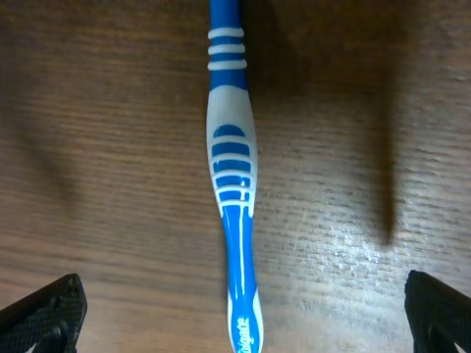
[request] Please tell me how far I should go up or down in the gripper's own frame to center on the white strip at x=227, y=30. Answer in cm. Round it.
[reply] 7 cm up.
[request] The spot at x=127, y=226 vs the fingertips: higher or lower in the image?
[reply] Higher.
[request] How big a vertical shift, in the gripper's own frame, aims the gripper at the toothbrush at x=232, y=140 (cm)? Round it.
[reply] 5 cm up.
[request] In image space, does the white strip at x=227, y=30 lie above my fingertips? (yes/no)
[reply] Yes.
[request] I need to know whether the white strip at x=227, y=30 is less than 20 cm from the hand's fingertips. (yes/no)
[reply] Yes.
